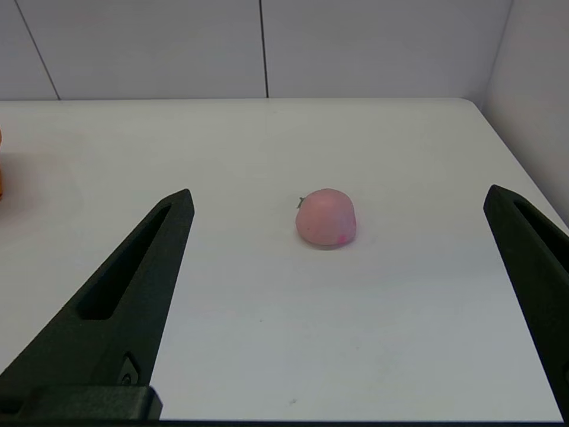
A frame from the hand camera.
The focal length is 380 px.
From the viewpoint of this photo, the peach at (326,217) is 0.38 metres away.
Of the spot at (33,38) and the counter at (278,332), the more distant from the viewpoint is the spot at (33,38).
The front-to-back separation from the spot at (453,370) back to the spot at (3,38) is 0.41 metres.
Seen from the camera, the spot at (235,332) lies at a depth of 0.33 metres.
